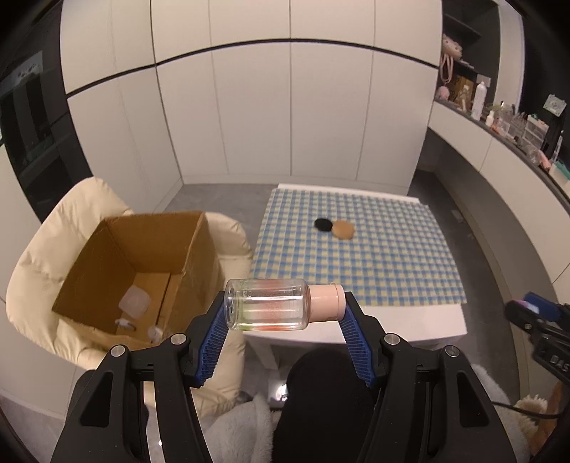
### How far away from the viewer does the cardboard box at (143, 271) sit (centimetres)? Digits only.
54.0

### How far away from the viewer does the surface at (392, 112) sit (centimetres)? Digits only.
105.0

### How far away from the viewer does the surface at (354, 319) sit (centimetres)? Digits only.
8.9

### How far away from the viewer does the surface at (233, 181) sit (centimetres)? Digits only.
158.7

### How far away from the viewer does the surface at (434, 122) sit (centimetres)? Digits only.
96.2

